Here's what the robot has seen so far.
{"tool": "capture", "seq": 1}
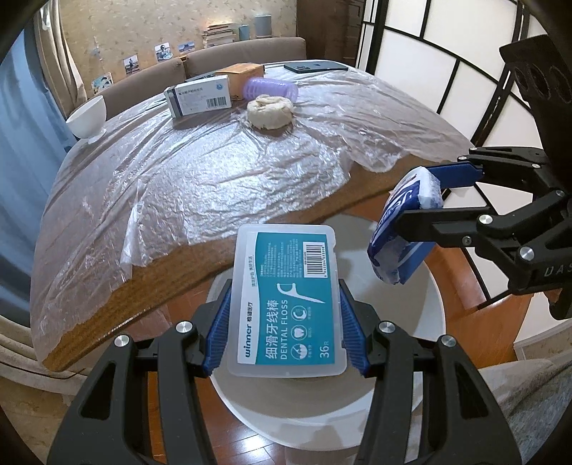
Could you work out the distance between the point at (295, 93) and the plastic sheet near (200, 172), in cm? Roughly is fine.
16
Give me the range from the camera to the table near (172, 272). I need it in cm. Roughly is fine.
13
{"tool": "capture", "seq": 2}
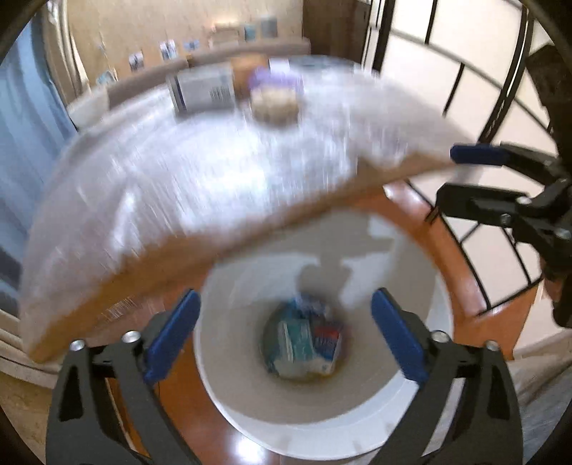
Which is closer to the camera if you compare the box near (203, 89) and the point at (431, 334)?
point at (431, 334)
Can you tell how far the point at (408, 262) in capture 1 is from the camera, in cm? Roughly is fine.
12
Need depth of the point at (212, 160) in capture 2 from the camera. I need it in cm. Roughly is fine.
16
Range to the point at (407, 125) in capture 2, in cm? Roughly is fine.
21
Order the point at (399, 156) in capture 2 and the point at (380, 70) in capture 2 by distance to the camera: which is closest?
point at (399, 156) in capture 2
